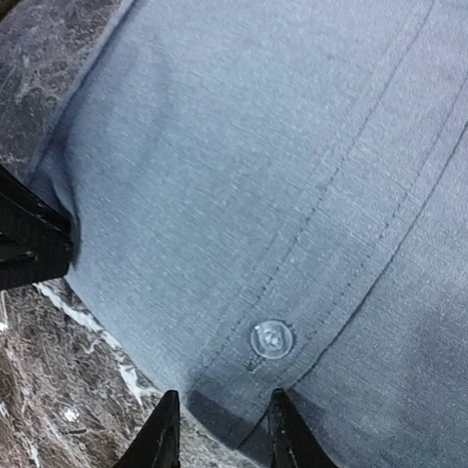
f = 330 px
What's the camera's distance to the white button seen at (272,335)?
approximately 9.5 cm
what correction lines the end effector up with the white button seen at (272,335)? horizontal and vertical
right by 1.4 cm, then up by 1.9 cm
What advance is still needed to bring the fingertips level with the grey shirt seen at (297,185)?
approximately 3.0 cm
